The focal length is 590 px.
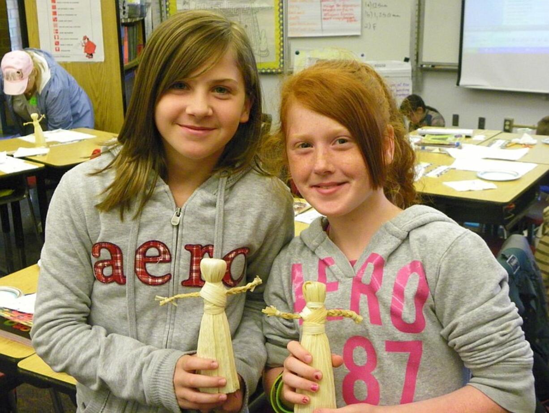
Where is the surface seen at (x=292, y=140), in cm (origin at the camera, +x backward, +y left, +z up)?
(-111, -3, 12)

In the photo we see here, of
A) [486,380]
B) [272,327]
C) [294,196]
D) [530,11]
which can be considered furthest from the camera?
[530,11]

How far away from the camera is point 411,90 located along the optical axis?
582cm

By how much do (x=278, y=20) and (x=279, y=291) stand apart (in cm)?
518

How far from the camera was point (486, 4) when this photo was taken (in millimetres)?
5379

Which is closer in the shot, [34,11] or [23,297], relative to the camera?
[23,297]

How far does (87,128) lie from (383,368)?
14.1 feet

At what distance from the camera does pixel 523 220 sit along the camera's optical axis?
11.4ft

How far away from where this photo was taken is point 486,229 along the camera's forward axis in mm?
3932

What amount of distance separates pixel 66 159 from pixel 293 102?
9.38 feet

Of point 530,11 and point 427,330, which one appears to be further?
point 530,11

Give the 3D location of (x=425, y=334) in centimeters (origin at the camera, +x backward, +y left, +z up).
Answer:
(-104, -27, -23)

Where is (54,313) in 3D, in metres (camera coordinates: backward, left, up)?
(-1.12, 0.42, -0.20)

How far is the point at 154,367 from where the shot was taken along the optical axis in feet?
3.48

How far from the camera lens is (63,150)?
3895 mm

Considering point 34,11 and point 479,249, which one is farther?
point 34,11

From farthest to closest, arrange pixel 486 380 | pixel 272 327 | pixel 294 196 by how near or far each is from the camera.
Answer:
pixel 294 196 > pixel 272 327 > pixel 486 380

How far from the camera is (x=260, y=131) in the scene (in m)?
1.26

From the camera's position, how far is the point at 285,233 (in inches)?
48.8

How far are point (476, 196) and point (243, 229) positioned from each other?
6.33 ft

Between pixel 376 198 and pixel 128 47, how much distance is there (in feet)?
17.3

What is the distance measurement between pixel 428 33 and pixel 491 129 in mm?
1110

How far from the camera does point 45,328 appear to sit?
1.12 meters
